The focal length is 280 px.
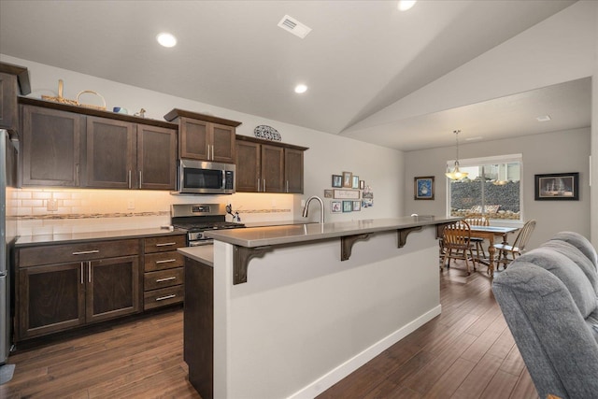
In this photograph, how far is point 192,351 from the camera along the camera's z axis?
1858 mm

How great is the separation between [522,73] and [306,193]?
350 centimetres

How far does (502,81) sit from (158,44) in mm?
4183

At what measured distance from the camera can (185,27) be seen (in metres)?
2.76

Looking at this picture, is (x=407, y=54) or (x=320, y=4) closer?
(x=320, y=4)

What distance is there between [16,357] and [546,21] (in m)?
6.31

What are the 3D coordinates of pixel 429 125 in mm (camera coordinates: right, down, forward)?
(2349, -1331, 5074)

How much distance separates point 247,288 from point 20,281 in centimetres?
219

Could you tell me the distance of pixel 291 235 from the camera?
1.47 m

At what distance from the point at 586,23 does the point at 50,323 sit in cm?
614

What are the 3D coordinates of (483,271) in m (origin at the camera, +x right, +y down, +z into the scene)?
(3.26, 1.27, 4.97)

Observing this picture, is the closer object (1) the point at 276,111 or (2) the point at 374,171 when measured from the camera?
(1) the point at 276,111

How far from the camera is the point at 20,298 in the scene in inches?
91.4

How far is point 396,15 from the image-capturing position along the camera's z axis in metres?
3.00

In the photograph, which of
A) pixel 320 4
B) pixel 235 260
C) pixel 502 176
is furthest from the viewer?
pixel 502 176

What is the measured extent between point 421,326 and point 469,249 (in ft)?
8.68

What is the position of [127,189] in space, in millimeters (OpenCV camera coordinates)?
(-1885, -113, 3096)

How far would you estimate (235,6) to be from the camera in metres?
2.64

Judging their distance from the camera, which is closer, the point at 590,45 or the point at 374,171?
the point at 590,45

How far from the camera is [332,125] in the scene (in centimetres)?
530

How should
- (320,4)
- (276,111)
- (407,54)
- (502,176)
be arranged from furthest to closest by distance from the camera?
(502,176) > (276,111) > (407,54) > (320,4)

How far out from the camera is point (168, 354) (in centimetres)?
231

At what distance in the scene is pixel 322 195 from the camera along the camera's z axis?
549 cm
